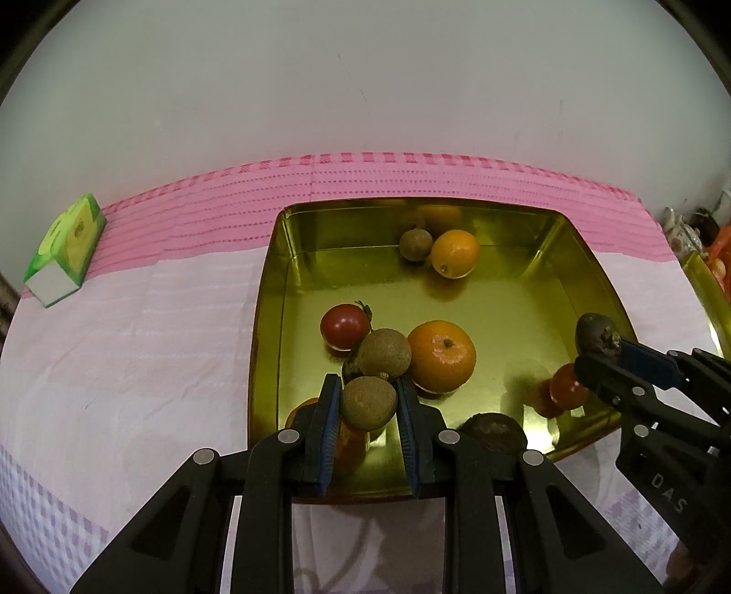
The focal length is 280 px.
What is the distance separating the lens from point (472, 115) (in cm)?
26.9

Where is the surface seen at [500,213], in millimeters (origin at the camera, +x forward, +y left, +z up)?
(196, -107, 75)

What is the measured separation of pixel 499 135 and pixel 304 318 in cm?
33.5

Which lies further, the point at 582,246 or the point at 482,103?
the point at 482,103

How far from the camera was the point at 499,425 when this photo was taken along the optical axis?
127 millimetres

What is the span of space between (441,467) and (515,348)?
13.8cm

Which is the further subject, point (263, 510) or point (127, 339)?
point (127, 339)

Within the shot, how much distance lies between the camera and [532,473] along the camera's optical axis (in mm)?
56

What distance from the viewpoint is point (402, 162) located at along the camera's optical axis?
0.30 m

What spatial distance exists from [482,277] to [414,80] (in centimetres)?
23.6

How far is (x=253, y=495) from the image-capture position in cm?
5.2

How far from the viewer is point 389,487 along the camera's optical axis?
131 mm

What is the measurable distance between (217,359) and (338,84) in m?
0.30

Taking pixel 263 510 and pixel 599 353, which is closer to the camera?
pixel 263 510

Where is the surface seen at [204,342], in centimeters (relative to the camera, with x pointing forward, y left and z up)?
(17.6, 11.5, -2.4)

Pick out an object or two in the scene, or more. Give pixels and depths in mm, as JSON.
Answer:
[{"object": "gold tray", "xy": [590, 260], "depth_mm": 166}, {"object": "small brown round fruit", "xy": [368, 403], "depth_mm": 102}, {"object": "red tomato", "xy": [344, 326], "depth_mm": 157}, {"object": "dark wrinkled fruit", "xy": [494, 432], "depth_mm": 124}, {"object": "like brown fruit", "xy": [384, 353], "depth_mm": 114}]

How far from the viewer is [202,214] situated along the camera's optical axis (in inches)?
10.01

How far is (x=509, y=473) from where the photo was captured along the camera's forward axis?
6.3 cm
